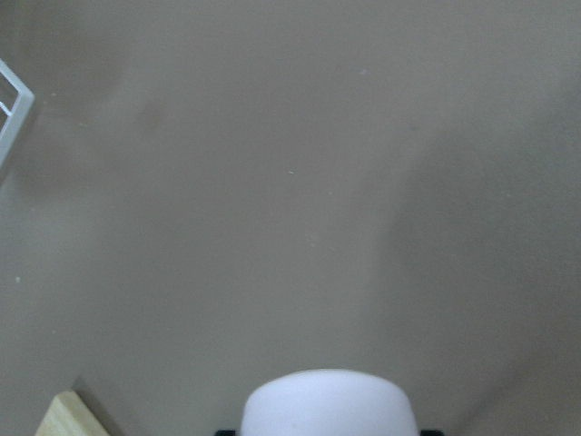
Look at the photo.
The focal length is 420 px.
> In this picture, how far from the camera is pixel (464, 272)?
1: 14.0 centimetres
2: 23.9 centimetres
2: 23.9 centimetres
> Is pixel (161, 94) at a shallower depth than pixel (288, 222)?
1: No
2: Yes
1: No
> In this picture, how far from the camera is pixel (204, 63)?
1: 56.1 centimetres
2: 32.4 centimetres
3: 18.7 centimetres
2: 32.4 centimetres
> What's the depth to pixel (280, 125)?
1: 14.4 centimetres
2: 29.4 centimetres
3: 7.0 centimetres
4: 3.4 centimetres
2: 29.4 centimetres
